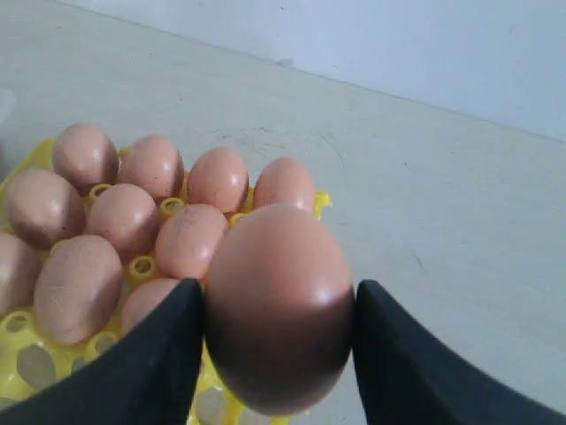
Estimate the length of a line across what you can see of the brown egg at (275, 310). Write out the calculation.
Actual span ≈ 3.7 cm
Endpoints: (205, 310), (353, 310)
Apparent span = 353 - 205 = 148 px
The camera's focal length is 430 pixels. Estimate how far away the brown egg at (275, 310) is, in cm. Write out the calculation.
Depth = focal length * actual span / apparent span = 430 * 3.7 / 148 = 10.8 cm
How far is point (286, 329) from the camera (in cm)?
9.9
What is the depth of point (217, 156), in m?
0.29
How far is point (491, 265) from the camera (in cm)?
34.3
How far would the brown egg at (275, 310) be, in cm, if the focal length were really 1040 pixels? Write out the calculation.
Depth = focal length * actual span / apparent span = 1040 * 3.7 / 148 = 26.0 cm
